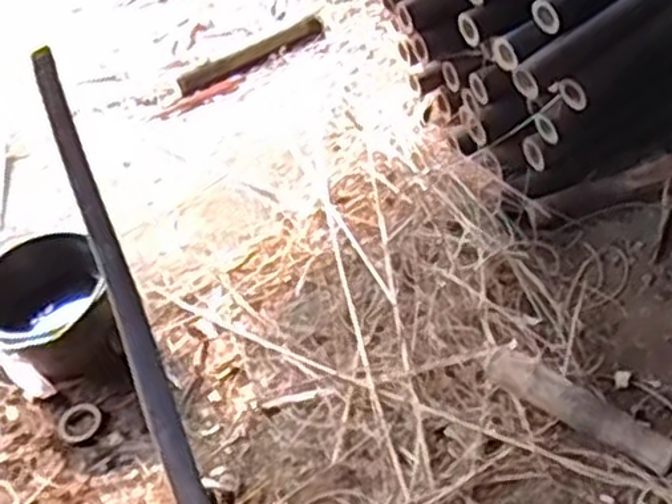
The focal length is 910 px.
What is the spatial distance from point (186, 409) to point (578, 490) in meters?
0.75

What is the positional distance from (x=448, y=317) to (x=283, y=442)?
0.39 m

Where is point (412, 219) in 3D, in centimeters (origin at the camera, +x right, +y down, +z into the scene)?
(16.3, -6.9, 193.4)

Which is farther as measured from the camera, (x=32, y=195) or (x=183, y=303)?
(x=32, y=195)

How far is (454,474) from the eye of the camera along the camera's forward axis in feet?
5.19

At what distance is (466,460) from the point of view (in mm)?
1591

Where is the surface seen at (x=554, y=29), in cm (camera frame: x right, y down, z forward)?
(41.8, -42.6, 169.8)

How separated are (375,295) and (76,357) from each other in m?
0.61

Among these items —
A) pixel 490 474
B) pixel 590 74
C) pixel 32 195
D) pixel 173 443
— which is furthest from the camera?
pixel 32 195

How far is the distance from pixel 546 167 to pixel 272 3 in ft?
3.94

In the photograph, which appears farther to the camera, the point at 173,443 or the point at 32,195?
the point at 32,195

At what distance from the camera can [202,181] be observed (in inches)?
87.40

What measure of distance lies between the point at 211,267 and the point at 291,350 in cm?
30.3

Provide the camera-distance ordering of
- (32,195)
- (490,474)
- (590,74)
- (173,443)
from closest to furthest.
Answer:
(173,443) < (490,474) < (590,74) < (32,195)

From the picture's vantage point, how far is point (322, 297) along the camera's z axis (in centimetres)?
188.2

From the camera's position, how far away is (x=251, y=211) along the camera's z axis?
208.9cm

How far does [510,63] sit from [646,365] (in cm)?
64.0

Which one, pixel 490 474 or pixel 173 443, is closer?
pixel 173 443

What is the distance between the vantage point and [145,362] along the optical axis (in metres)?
0.45

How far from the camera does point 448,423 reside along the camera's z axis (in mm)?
1645

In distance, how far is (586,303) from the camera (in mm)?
1779

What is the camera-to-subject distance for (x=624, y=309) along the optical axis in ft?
5.78

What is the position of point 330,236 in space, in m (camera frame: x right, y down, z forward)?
(-0.012, -0.033, 1.976)
